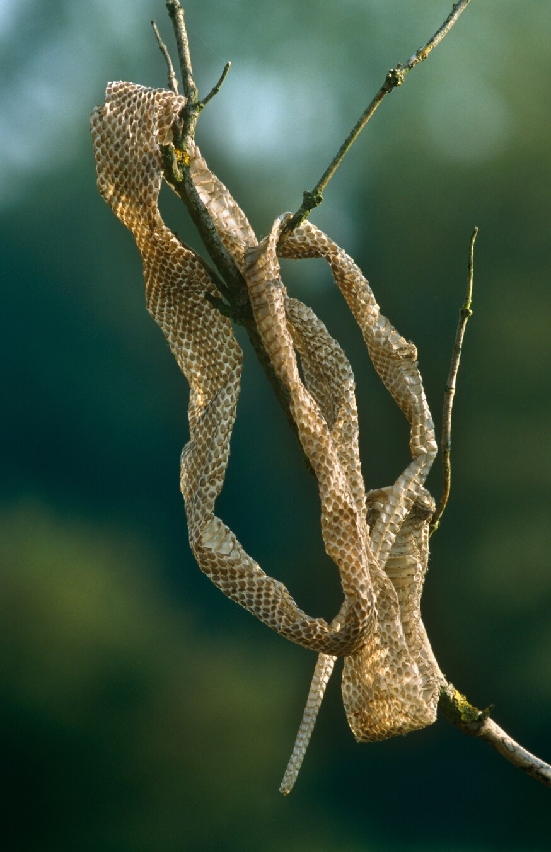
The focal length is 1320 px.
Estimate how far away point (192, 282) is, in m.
0.495
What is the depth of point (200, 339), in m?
0.501
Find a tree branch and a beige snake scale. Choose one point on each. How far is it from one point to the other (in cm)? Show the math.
Tree branch: pixel (451, 390), depth ≈ 55.6 cm
Beige snake scale: pixel (316, 410), depth ≈ 48.2 cm
Difference in the image plane ≈ 6.0 cm
Depth difference = 55.6 - 48.2 = 7.4 cm
Total distance = sqrt(difference in the image plane^2 + depth difference^2) = sqrt(6.0^2 + 7.4^2) = 9.5 cm
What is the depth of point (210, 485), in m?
0.479
